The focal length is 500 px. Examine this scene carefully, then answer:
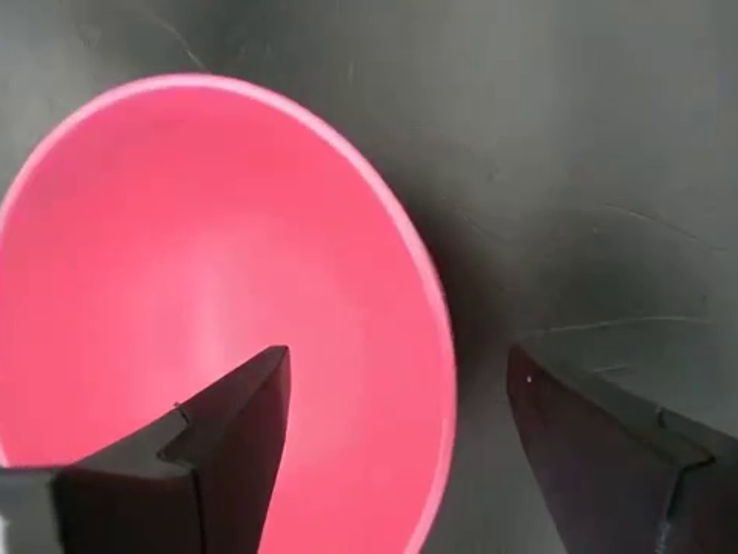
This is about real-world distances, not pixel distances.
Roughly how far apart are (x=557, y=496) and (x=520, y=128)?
11.9 cm

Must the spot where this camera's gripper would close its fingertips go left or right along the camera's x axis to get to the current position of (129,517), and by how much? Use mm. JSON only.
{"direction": "left", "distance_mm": 28}

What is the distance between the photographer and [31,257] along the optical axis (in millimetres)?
167

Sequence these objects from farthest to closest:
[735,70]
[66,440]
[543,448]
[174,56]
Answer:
1. [174,56]
2. [66,440]
3. [735,70]
4. [543,448]

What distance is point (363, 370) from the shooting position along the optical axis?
0.170m

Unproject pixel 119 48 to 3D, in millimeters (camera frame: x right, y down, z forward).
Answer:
(-115, -105, 222)

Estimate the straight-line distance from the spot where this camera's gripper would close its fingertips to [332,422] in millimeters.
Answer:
75

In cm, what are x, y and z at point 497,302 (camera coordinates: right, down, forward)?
(4.4, 0.9, 17.1)

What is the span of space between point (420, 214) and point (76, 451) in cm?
15.1

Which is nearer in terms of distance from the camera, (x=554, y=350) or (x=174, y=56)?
(x=554, y=350)

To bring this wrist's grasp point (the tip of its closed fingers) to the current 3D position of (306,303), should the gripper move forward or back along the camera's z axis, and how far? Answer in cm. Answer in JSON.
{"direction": "forward", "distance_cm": 7.1}

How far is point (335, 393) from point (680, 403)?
109 millimetres

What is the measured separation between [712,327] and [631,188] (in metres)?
0.048

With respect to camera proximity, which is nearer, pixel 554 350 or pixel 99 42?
pixel 554 350

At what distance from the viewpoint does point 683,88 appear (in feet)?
0.492

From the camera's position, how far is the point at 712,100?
0.484 feet

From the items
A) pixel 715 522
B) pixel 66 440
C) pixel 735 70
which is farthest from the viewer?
pixel 66 440

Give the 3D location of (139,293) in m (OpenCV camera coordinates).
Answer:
(-0.091, 0.006, 0.191)

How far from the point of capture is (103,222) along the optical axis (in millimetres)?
173

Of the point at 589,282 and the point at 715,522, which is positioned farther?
the point at 589,282

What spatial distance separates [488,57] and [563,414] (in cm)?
12.9

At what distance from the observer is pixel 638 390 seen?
0.516 ft

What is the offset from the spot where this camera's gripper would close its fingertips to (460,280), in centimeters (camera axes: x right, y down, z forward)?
(2.6, -1.7, 6.5)

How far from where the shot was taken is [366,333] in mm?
169

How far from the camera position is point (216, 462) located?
63 mm

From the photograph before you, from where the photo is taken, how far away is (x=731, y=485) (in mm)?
53

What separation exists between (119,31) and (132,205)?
0.105m
